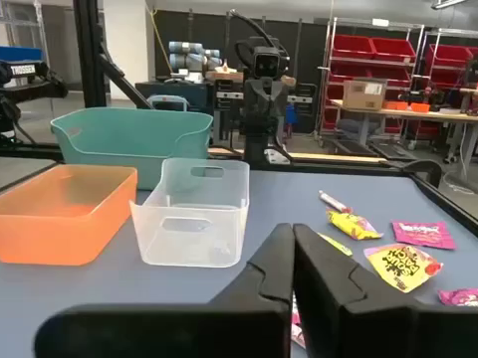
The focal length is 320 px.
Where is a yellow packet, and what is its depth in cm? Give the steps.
Position in the image: (349, 222)
Endpoints: (332, 210), (374, 238)
Size in pixels = sqrt((374 - 332)^2 + (238 - 210)^2) = 50 px
Physical size ≈ 7.6 cm
Distance = focal length * physical size / size in pixels = 320 * 7.6 / 50 = 48.6 cm
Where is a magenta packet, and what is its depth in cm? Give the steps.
Position in the image: (426, 234)
Endpoints: (395, 235), (449, 235)
Size in pixels = 449 - 395 = 54 px
Physical size ≈ 8.8 cm
Distance = focal length * physical size / size in pixels = 320 * 8.8 / 54 = 52.1 cm
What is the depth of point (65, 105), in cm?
429.7
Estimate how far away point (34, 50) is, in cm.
369.9
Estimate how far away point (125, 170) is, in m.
0.515
